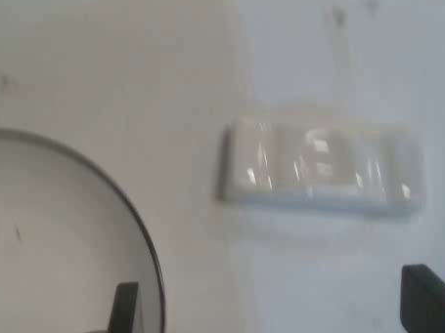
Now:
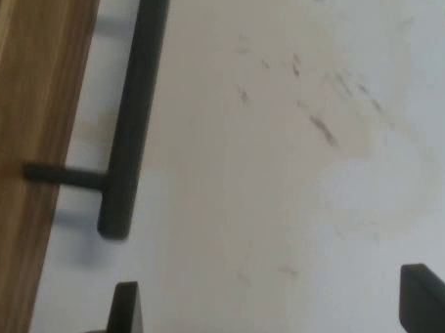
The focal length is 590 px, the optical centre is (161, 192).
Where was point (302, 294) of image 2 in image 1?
out of view
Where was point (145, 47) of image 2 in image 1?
out of view
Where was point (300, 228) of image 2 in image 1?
out of view
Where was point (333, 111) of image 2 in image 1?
out of view
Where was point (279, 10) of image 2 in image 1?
out of view
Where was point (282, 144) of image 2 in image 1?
out of view
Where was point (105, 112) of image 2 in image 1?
out of view
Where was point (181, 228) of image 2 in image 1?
out of view
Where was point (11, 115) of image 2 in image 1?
out of view
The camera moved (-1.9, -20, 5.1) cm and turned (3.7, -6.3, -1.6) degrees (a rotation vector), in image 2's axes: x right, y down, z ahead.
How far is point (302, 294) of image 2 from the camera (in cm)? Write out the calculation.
In image 1: out of view, so can't triangulate
Depth by eye ≈ 32.5 cm
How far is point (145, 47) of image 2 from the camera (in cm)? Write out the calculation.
In image 1: out of view, so can't triangulate
Depth by eye ≈ 30.4 cm
